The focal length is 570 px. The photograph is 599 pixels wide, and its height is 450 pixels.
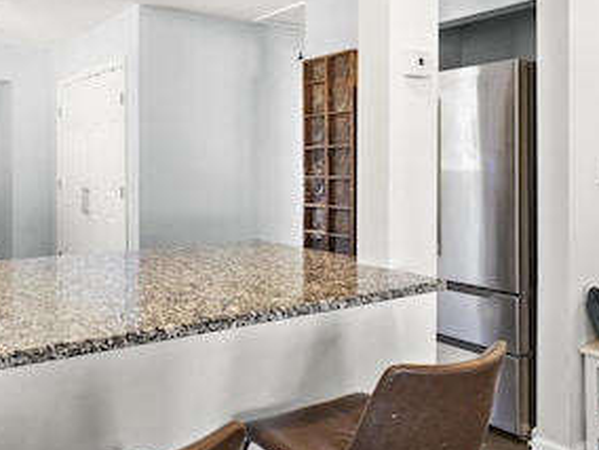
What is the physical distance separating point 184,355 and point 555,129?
2121 millimetres

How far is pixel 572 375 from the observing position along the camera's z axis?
9.88 ft

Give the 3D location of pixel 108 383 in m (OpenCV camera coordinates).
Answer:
(-0.48, 0.39, 1.40)

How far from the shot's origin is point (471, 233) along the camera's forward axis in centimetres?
324

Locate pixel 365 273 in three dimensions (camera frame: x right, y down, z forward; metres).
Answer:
(0.17, 0.13, 1.79)

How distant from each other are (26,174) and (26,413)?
16.8 feet

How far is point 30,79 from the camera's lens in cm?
564

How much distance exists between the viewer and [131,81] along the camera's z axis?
172 inches

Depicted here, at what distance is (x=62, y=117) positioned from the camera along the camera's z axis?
552cm

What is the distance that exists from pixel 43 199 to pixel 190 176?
2300mm

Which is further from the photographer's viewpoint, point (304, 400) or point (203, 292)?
point (304, 400)

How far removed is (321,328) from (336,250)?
6.31ft

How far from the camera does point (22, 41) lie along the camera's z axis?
17.4 ft

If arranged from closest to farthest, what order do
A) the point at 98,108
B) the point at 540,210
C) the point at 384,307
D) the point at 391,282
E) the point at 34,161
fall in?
the point at 391,282 → the point at 384,307 → the point at 540,210 → the point at 98,108 → the point at 34,161

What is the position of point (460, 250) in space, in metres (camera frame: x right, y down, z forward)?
(0.78, 0.11, 3.31)

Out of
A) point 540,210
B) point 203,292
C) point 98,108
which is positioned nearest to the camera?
point 203,292

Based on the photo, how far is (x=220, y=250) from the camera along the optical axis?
6.88 ft

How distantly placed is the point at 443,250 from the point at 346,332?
1.59 meters

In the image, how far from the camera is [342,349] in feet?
6.36

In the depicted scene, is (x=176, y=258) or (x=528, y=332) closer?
(x=176, y=258)

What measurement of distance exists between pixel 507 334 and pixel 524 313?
0.13 meters

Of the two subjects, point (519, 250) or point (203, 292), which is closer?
point (203, 292)

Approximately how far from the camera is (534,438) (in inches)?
124
